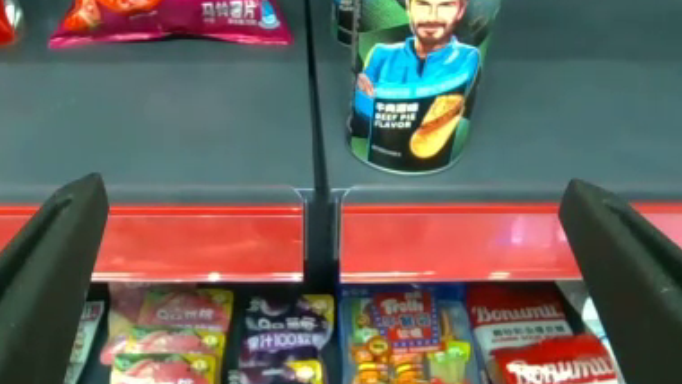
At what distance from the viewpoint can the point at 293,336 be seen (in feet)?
2.20

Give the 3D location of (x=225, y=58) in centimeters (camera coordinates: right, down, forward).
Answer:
(-7.8, -8.9, 39.4)

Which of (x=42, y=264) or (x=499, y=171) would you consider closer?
(x=42, y=264)

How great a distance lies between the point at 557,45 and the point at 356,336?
1.242 ft

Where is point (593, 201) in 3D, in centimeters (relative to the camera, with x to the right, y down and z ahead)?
(4.9, 0.2, 11.8)

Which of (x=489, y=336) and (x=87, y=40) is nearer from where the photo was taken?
(x=87, y=40)

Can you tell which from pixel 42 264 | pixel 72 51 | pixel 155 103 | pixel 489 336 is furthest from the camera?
pixel 489 336

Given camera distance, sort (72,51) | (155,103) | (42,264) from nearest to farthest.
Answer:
(42,264) → (155,103) → (72,51)

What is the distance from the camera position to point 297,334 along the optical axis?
26.50 inches

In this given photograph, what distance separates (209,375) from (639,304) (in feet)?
1.94

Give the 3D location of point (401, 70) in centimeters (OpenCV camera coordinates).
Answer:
(2.7, -5.5, 27.3)

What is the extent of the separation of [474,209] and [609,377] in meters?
0.45

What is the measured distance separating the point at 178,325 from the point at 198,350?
0.141 ft

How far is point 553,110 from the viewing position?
14.45 inches

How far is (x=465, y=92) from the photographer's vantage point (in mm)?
284

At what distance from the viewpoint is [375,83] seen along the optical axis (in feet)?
0.93

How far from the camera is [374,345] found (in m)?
0.66

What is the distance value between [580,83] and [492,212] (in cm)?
15.1

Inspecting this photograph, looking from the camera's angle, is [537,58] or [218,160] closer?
[218,160]

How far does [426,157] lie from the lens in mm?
300

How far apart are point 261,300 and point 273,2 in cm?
39.9

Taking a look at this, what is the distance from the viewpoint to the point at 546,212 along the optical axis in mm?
297

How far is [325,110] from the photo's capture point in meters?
0.35
